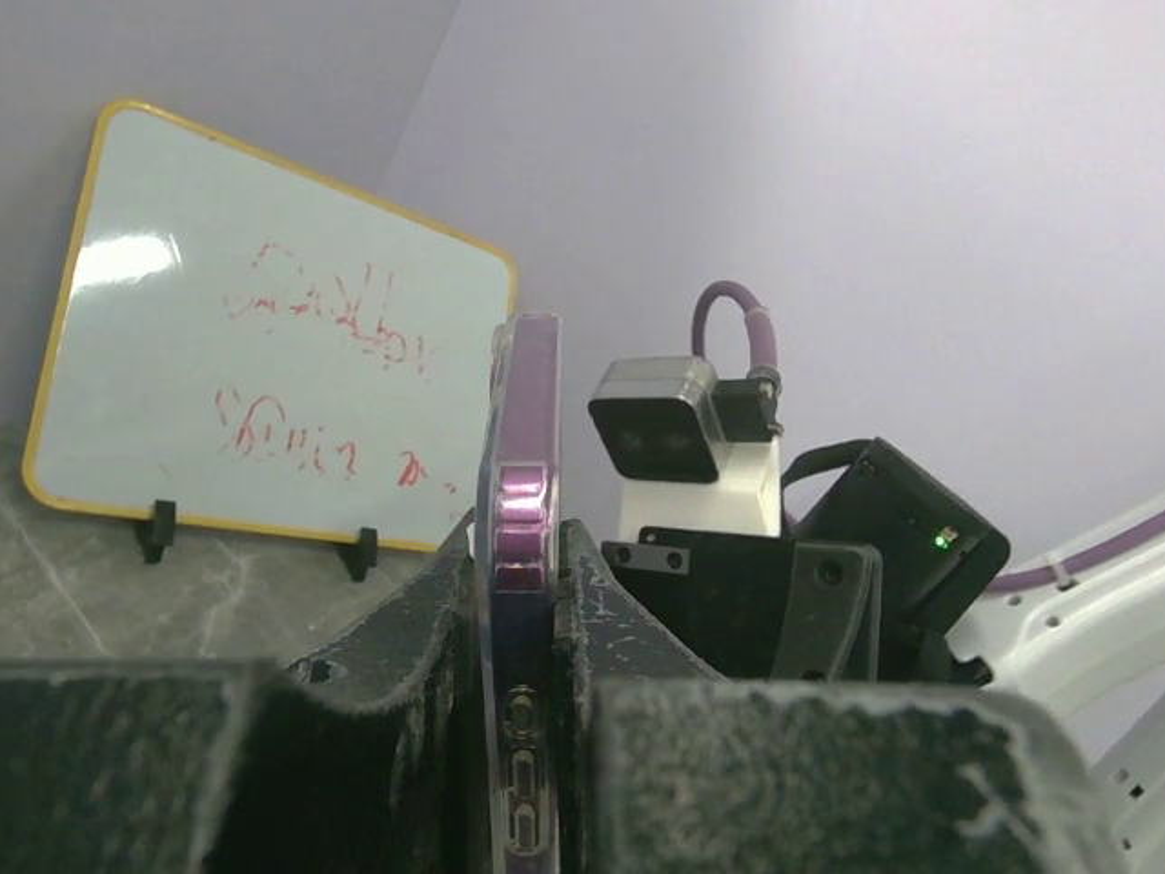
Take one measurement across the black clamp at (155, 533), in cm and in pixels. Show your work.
True span ≈ 4.1 cm
Endpoints: (155, 501), (155, 563)
Span in the image = 563 - 501 = 62 px
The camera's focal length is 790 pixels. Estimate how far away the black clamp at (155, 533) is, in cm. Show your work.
Depth = focal length · true span / span in the image = 790 · 4.1 / 62 = 52.2 cm
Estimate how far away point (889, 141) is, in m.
0.67
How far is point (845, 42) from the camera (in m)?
0.66
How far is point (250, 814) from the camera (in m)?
0.03
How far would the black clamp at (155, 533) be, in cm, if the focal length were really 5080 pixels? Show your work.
Depth = focal length · true span / span in the image = 5080 · 4.1 / 62 = 335.9 cm
